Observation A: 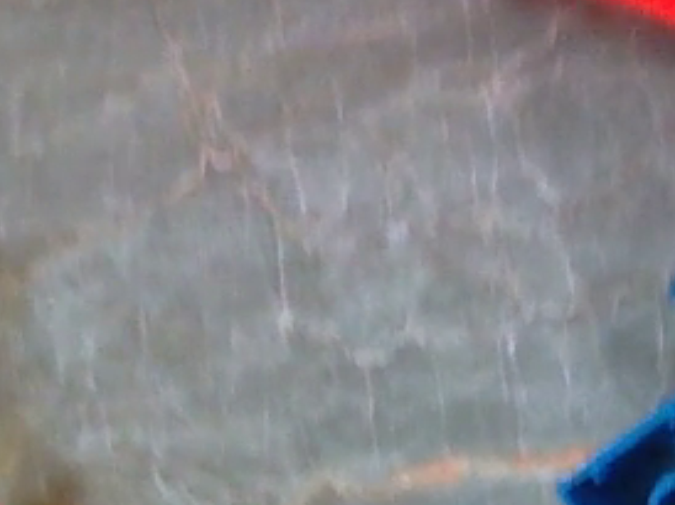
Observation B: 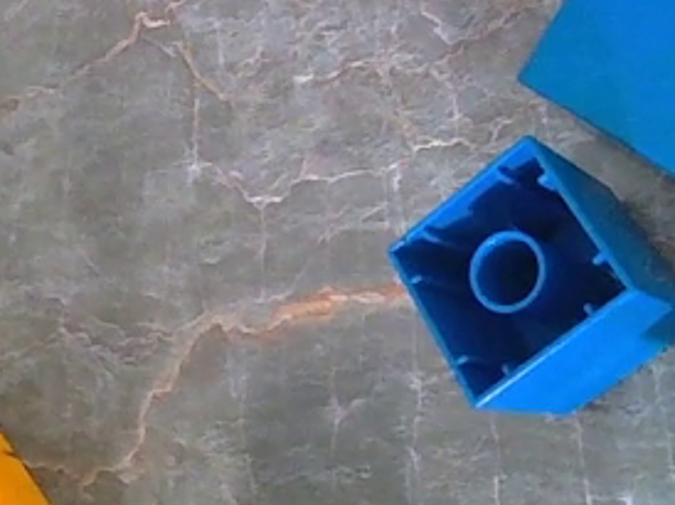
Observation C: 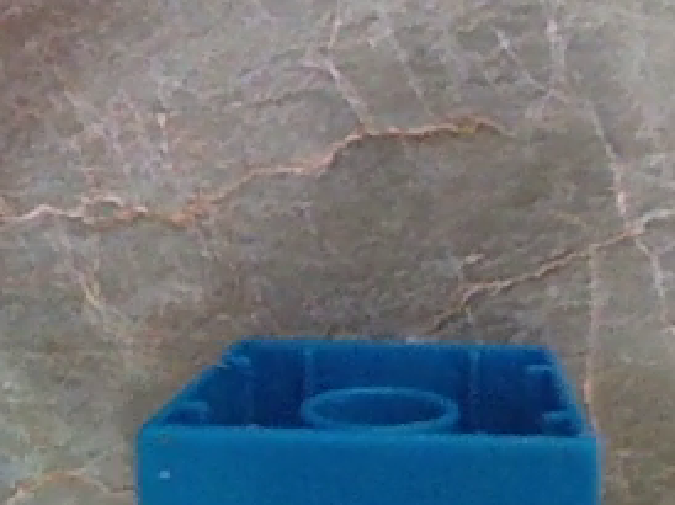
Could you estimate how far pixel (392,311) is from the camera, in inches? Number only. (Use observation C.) 3.8
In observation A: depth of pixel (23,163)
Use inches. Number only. 12.5
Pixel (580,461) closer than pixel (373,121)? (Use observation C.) yes
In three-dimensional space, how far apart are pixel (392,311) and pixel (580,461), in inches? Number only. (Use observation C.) 1.3
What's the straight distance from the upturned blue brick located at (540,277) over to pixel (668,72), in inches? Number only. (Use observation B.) 1.5
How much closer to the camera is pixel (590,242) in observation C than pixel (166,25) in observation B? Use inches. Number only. 7.0
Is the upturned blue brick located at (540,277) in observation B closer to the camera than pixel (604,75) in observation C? no
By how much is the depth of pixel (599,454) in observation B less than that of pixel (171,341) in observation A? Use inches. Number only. 3.7
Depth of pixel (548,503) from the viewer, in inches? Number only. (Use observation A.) 8.1
